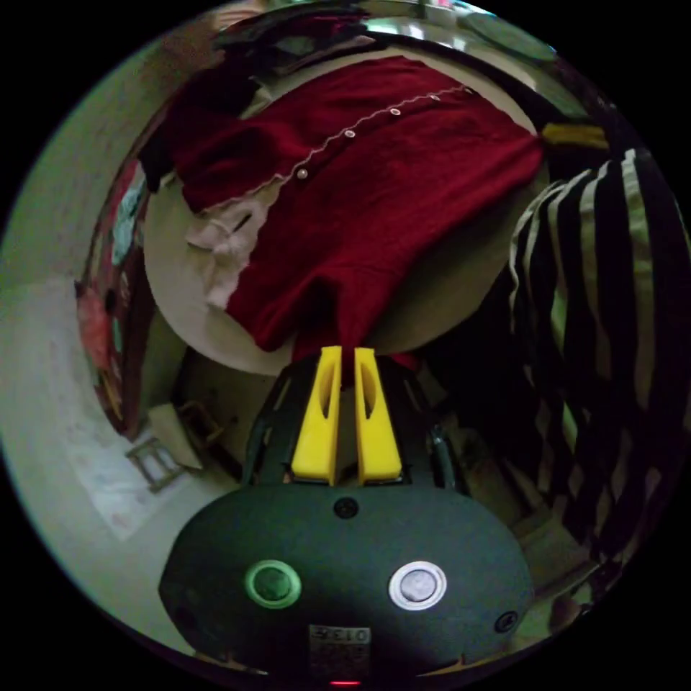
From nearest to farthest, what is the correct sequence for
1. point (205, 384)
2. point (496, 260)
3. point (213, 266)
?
point (496, 260) < point (213, 266) < point (205, 384)

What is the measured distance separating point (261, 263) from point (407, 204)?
0.762 ft

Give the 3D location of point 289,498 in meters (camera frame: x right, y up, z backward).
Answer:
(-0.017, -0.042, -0.047)

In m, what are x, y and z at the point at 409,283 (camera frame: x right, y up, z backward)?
(0.082, 0.091, -0.257)

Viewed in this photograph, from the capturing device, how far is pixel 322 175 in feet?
0.788

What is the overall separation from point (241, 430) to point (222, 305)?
1563mm

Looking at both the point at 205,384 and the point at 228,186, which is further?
the point at 205,384

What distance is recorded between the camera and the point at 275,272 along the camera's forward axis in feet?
0.930

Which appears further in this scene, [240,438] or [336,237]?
[240,438]

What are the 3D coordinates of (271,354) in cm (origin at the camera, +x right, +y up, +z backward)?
(-12.7, -0.6, -31.9)

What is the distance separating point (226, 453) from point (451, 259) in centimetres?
216.3

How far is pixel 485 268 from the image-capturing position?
0.744 feet

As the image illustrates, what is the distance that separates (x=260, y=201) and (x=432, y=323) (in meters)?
0.337

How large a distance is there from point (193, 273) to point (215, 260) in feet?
0.288

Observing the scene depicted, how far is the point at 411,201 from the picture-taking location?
21.8cm

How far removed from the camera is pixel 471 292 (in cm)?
23.8

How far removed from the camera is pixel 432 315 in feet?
0.845

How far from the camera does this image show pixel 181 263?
0.346m

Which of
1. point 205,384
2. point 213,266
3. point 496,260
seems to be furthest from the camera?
point 205,384

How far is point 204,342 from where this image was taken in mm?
362

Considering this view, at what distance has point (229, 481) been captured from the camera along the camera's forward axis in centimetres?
143.8

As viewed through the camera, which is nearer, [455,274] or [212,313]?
[455,274]

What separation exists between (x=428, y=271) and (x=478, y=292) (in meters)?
0.075
